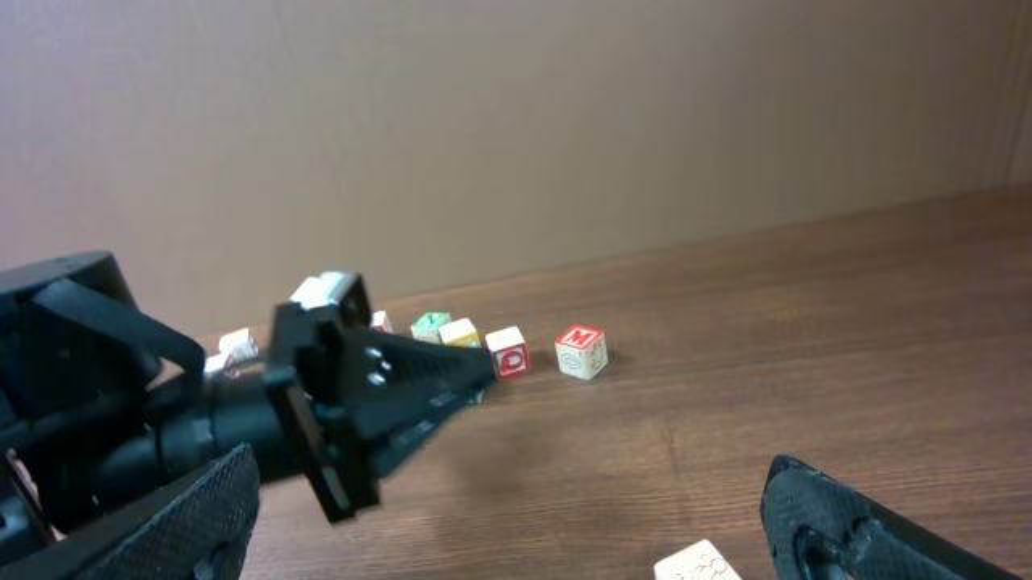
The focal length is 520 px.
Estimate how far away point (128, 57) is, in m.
0.54
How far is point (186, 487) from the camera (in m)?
0.08
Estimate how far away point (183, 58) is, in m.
0.54
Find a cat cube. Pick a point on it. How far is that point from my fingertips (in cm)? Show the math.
Where the fingertips would meet: pixel (509, 480), depth ≈ 9.5 cm
Cat cube: pixel (582, 355), depth ≈ 42.0 cm
Ahead = object depth - fingertip depth = 42.0 - 9.5 = 32.5 cm
Right of the fingertips ≈ 5.8 cm
Down from the fingertips ≈ 1.8 cm
Distance = √(ahead² + right² + down²) = √(32.5² + 5.8² + 1.8²) = 33.1 cm
